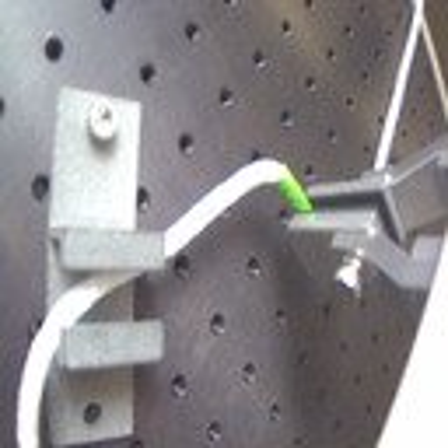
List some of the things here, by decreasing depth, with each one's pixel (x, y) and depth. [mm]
1. gray metal bracket: [96, 155], 115 mm
2. silver screw: [103, 120], 114 mm
3. gray metal bracket: [96, 344], 90 mm
4. gray metal bracket: [78, 250], 88 mm

